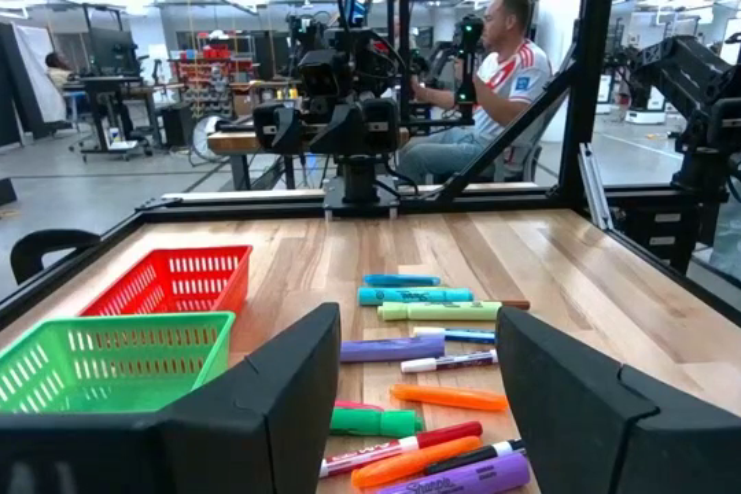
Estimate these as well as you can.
To be level with the green basket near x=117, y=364, the gripper must still advance 207 millimetres.
The forward offset of the teal marker near x=371, y=295 from the gripper's fingertips along the gripper's pointing direction is 334 millimetres.
The side-to-side move that centers the gripper on the green basket is 229 millimetres left.
To grasp the teal marker near x=371, y=295, the jaws have to slide left.
